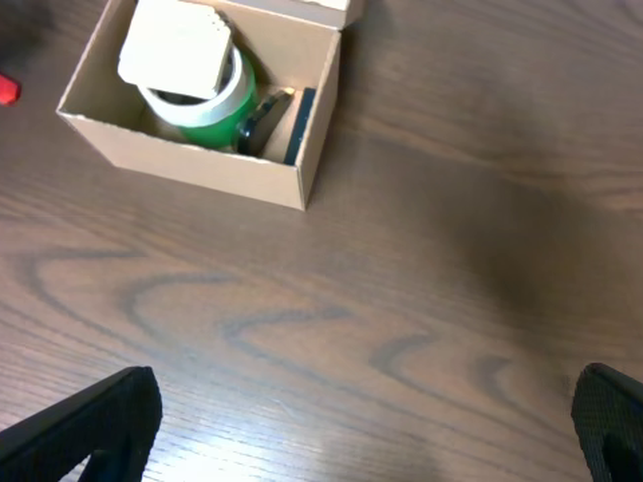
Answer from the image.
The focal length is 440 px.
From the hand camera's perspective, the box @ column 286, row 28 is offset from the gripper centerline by 81 mm up.
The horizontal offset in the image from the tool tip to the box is 71 mm to the left.
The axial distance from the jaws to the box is 348 mm.
